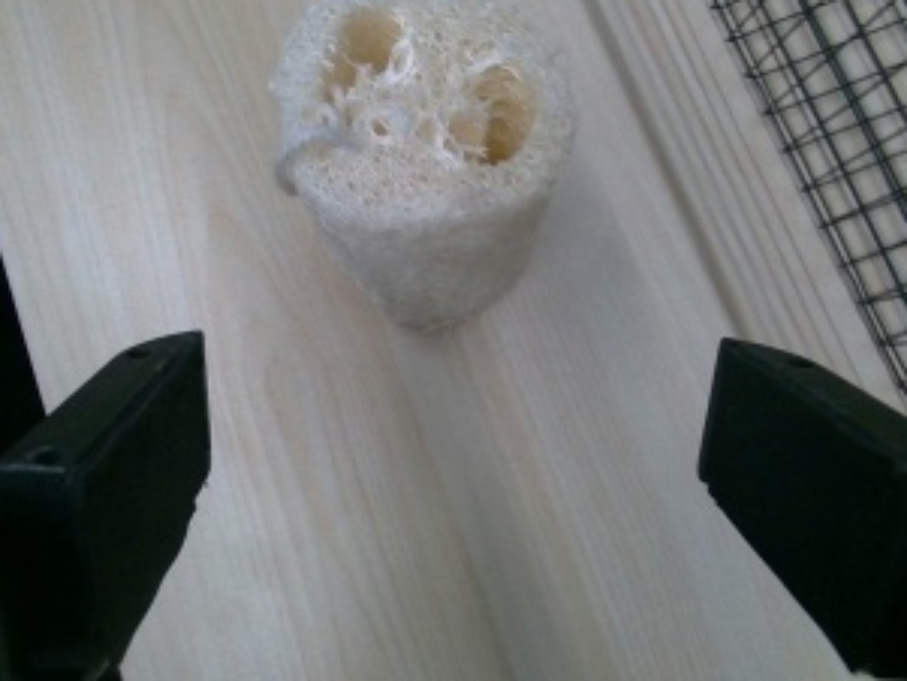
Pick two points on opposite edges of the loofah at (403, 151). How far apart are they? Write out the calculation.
Real span: about 5.9 cm
Opposite edges: (319, 221), (540, 40)
Apparent span = sqrt((540 - 319)^2 + (221 - 40)^2) = 286 px
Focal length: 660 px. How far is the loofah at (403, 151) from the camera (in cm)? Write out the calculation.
Depth = focal length * real span / apparent span = 660 * 5.9 / 286 = 13.6 cm
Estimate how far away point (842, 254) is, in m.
0.200
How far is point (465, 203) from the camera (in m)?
0.121
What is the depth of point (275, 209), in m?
0.208
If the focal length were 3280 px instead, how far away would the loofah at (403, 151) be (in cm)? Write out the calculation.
Depth = focal length * real span / apparent span = 3280 * 5.9 / 286 = 67.7 cm
